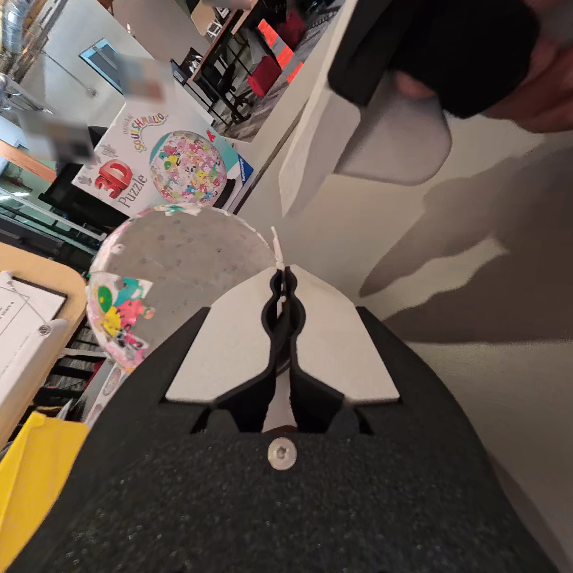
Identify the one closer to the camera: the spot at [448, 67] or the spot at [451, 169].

The spot at [448, 67] is nearer.

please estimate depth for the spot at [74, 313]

Approximately 299mm.

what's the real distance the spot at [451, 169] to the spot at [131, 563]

Approximately 224mm.

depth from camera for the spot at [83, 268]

Roughly 1708mm.

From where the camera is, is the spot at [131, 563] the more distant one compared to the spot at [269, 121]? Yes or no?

no

